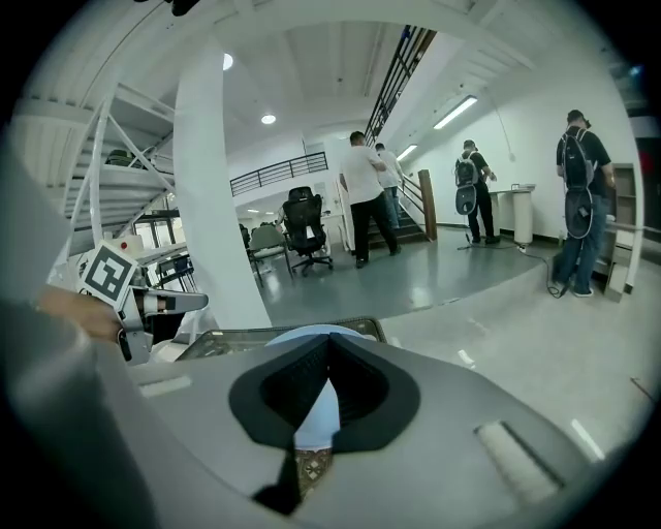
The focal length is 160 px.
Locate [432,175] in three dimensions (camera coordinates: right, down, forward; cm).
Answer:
(273.2, -218.9, 353.6)

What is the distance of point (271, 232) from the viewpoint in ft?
6.108

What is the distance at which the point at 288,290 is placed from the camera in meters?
1.738

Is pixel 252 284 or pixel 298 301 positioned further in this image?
pixel 298 301

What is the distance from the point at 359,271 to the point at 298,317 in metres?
0.979

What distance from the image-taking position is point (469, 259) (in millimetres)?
1429

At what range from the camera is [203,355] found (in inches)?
13.90

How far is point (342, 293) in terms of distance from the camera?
1.432 metres

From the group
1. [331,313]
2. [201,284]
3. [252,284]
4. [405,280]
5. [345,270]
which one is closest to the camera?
[201,284]

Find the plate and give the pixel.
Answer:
[315,411]

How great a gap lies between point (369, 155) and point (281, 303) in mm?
1941

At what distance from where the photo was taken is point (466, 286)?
101.1cm

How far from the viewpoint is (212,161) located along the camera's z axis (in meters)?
0.662

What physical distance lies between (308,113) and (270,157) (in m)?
2.359

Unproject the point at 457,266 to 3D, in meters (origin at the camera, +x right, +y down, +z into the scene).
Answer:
(1.319, 0.114, 1.382)

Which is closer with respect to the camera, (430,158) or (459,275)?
(459,275)

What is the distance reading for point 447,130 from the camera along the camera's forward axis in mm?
2409

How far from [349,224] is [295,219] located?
3.610 ft
